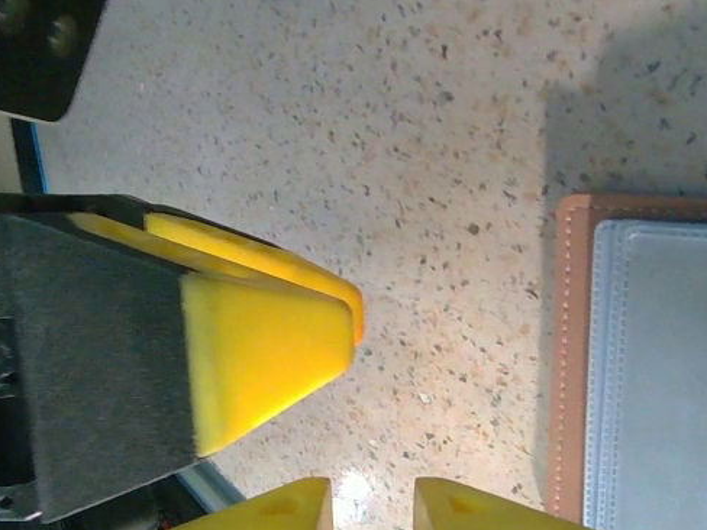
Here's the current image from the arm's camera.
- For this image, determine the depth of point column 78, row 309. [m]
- 0.101 meters.
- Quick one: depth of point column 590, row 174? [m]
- 0.128 meters.
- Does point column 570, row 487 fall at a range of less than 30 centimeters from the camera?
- Yes.
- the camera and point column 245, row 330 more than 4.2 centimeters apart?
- Yes.
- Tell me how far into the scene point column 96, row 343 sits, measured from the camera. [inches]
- 4.0 inches.
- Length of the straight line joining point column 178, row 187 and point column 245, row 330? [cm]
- 23.1 centimeters.
